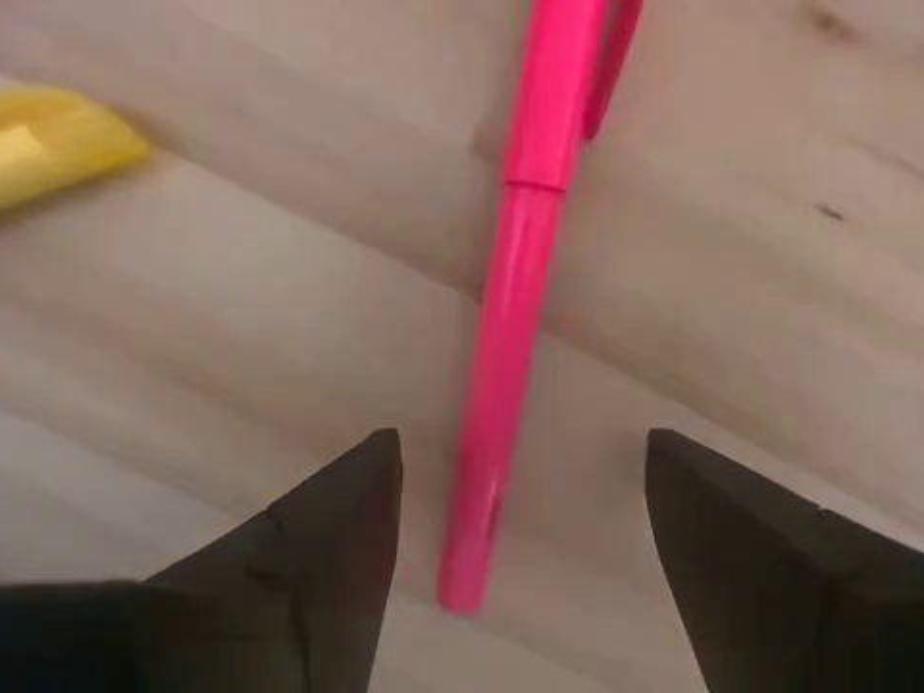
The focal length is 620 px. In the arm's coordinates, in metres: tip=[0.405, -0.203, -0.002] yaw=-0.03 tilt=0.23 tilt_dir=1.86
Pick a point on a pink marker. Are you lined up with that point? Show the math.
Pink marker: at (516, 289)
Going straight down, the gripper lands at: (526, 448)
Error right in the picture: about -0.002 m
Error up in the picture: about 0.029 m
Picture right, in the arm's axes = (cos(yaw), sin(yaw)) = (cos(-0.03), sin(-0.03)) = (1.000, -0.030)
Picture up, in the arm's axes = (-sin(yaw), cos(yaw)) = (0.030, 1.000)
Move = error right * picture right + error up * picture up = -0.002 * (1.000, -0.030) + 0.029 * (0.030, 1.000) = (-0.001, 0.029) m
New position = tip + move = (0.405, -0.203) + (-0.001, 0.029) = (0.404, -0.174) m
Length of the move = sqrt((-0.001)^2 + 0.029^2) = 0.029 m
Lined up (within 0.02 m)? 0.029 >= 0.02, so no
